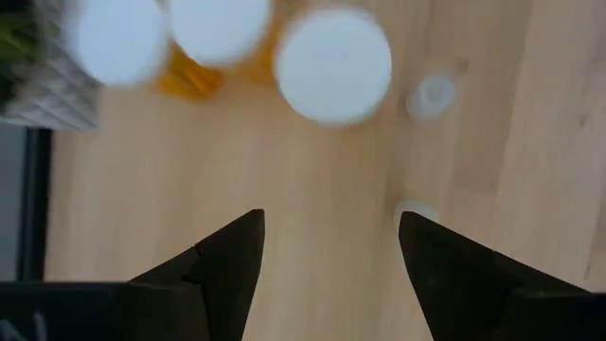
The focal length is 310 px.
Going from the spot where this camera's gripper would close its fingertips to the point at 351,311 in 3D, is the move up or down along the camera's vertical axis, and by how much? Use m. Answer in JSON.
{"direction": "down", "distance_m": 0.066}

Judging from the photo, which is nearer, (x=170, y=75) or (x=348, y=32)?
(x=348, y=32)

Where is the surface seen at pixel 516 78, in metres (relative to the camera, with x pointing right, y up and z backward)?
(0.209, 0.095, -0.301)

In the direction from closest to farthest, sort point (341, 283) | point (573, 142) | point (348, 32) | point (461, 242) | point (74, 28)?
point (461, 242) → point (348, 32) → point (74, 28) → point (341, 283) → point (573, 142)

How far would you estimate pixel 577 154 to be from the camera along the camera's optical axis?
0.296 metres

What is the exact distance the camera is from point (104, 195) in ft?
0.682

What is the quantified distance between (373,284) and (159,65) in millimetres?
293

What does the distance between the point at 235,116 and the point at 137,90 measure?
69mm

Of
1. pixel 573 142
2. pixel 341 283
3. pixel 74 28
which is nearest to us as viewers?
pixel 74 28

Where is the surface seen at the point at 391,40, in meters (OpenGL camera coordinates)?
(0.089, 0.138, -0.316)

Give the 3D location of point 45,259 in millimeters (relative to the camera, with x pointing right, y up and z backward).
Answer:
(-335, -110, -391)

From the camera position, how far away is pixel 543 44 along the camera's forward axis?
0.970 ft

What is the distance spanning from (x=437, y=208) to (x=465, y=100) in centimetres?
11.3

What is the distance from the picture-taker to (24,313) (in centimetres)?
3.5

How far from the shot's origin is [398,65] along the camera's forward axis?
31.6 cm

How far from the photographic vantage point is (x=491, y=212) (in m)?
0.310

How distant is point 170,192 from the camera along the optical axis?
0.661 ft

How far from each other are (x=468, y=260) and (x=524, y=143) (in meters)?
0.300

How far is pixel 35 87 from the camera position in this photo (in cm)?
24.1

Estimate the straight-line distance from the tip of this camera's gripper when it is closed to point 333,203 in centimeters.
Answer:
7.7

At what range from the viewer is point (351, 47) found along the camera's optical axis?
114mm

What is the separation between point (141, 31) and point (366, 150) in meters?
0.128

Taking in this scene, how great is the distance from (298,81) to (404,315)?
11.90 inches

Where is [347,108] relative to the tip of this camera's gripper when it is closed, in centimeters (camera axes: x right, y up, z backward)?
(0.6, 4.4, -0.8)

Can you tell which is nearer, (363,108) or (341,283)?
(363,108)

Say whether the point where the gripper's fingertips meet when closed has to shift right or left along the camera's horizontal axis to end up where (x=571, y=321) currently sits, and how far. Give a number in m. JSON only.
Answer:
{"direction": "right", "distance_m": 0.029}

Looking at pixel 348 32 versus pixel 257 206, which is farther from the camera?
pixel 257 206
